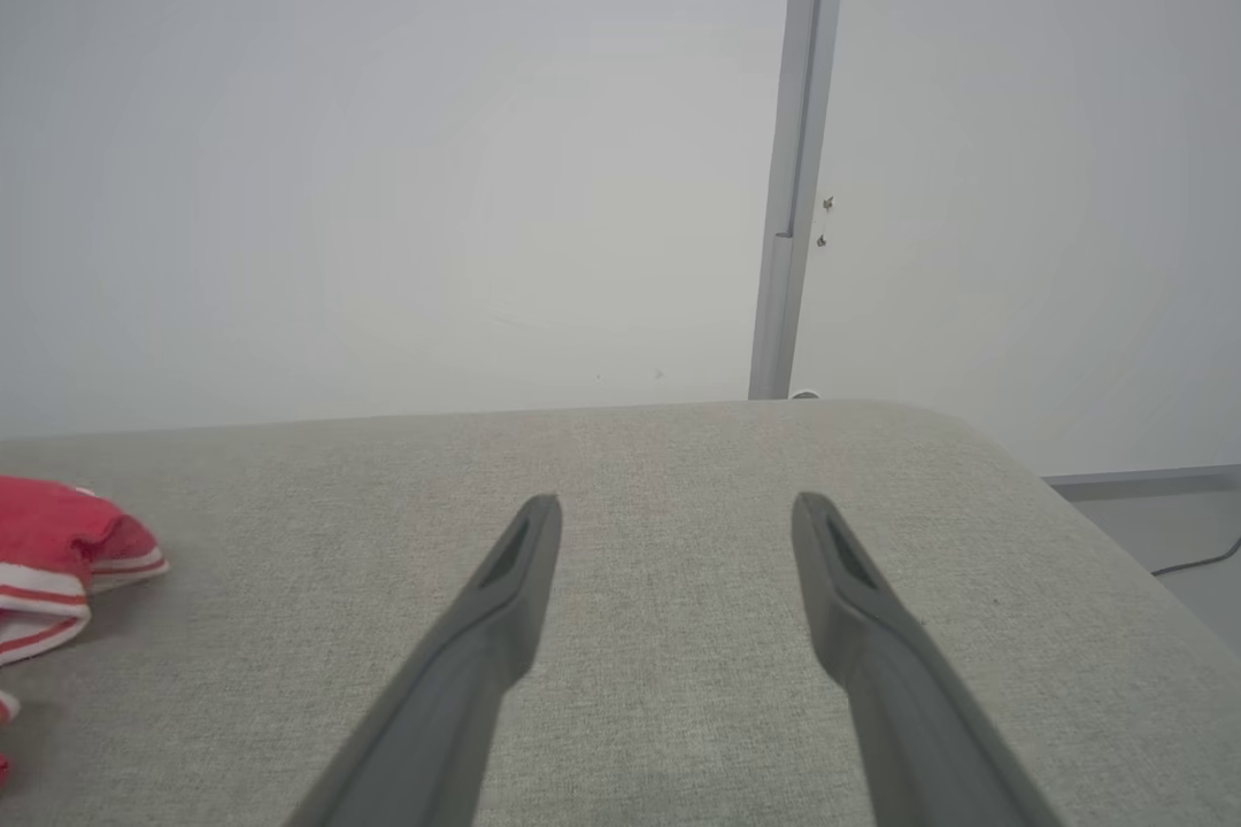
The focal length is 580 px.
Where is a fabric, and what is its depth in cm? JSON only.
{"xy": [38, 543], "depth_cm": 20.9}
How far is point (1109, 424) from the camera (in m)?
0.90
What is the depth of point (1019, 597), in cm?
27.8
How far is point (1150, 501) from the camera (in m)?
1.15
